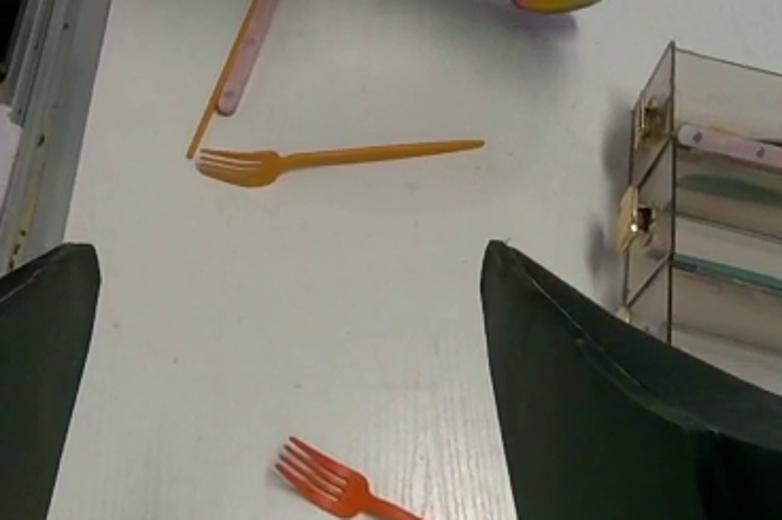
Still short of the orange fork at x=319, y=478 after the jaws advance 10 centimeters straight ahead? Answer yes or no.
No.
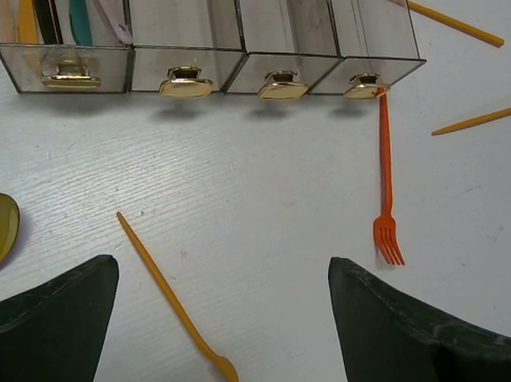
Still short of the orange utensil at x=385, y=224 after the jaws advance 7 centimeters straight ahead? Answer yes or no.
Yes.
